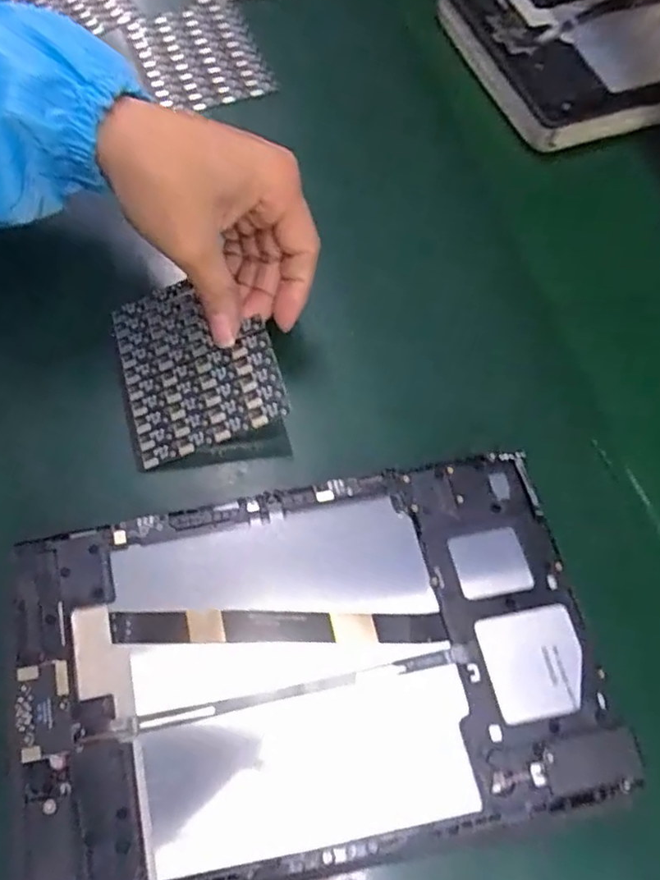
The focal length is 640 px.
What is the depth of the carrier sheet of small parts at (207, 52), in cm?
45.0
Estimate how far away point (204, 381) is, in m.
0.337
